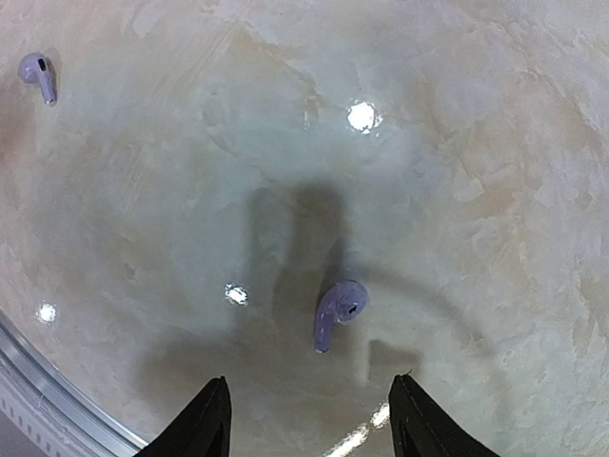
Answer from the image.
How far does the hand have to reach forward to get level with the small lavender earbud at column 343, row 302 in centimetres?
Answer: 3.9 cm
What lateral correction lines the TCP up with the small lavender earbud at column 343, row 302 in centimetres?
Answer: right 1.4 cm
